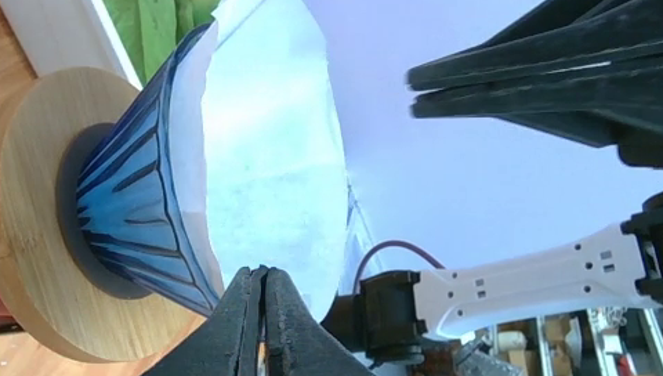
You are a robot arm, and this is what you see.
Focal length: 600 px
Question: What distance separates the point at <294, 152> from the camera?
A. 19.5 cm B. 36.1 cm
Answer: A

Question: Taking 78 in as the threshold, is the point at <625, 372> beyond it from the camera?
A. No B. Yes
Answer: B

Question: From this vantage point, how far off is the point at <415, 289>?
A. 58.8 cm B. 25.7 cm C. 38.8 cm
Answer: A

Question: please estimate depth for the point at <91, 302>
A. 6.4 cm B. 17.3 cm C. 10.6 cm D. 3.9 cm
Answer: B

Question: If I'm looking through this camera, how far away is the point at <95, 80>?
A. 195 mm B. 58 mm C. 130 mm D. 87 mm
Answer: A

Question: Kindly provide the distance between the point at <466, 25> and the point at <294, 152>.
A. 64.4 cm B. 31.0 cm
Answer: A

